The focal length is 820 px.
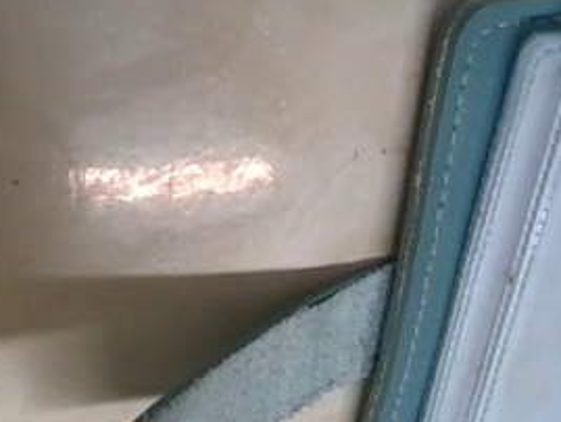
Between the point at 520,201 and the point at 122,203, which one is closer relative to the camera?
the point at 122,203

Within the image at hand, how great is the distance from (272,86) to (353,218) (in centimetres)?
2.7

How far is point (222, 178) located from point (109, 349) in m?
0.028

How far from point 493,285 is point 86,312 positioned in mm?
64

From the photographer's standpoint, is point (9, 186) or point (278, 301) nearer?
point (9, 186)

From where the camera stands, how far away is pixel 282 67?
0.337ft

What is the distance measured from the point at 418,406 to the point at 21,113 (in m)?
0.087

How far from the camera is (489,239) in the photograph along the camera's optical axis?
0.128 m

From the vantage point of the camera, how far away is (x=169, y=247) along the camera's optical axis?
4.25 inches

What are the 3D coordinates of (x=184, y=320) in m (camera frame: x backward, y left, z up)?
(-0.115, 0.014, -0.015)

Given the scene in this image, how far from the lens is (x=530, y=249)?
0.131 meters

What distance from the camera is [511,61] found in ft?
0.379

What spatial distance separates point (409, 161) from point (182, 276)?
0.121ft

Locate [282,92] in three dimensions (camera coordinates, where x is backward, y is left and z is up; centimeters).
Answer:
(-10.5, 0.0, 1.5)

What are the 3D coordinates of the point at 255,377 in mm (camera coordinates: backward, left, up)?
(-125, 4, -25)

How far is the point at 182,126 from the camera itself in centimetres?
10.0

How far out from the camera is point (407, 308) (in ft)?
0.421

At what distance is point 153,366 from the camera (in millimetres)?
117

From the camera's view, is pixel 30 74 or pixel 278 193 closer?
pixel 30 74

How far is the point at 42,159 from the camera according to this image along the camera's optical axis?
0.303 ft
